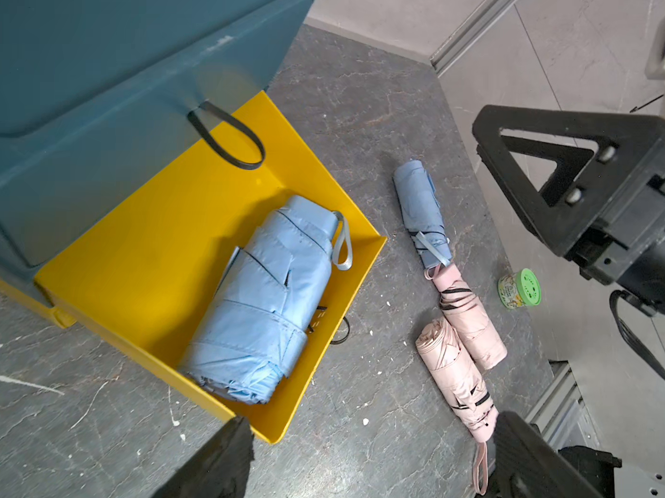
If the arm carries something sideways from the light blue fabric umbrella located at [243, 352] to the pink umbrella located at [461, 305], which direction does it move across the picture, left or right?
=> right
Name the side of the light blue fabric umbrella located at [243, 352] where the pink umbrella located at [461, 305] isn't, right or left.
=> left
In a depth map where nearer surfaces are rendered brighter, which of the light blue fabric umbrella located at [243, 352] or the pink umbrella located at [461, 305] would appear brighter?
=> the light blue fabric umbrella
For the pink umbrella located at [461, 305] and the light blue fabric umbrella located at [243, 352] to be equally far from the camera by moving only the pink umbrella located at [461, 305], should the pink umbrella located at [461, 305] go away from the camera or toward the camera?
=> toward the camera
